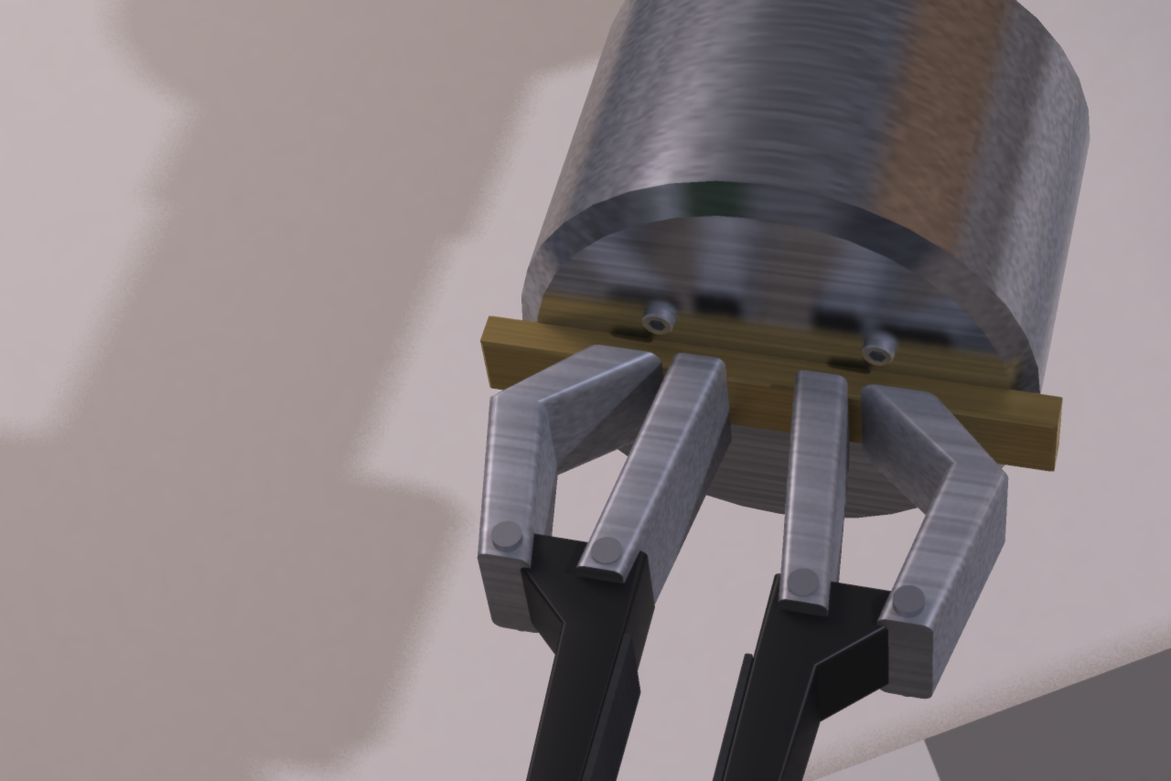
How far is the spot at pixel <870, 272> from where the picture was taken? Approximately 38.6 centimetres.
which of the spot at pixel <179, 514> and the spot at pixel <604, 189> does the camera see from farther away The spot at pixel <179, 514>.
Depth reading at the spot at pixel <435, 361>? Approximately 64.1 centimetres.
